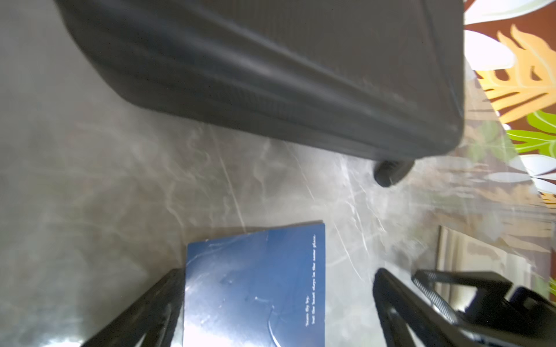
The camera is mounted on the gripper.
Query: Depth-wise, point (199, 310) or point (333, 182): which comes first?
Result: Point (199, 310)
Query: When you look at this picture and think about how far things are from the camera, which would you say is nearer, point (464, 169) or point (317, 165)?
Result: Point (317, 165)
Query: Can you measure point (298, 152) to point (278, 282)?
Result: 8.1 cm
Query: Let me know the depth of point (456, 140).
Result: 11.2 cm
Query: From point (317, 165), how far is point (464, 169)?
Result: 26.4 cm
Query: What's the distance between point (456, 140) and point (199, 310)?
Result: 16.8 cm
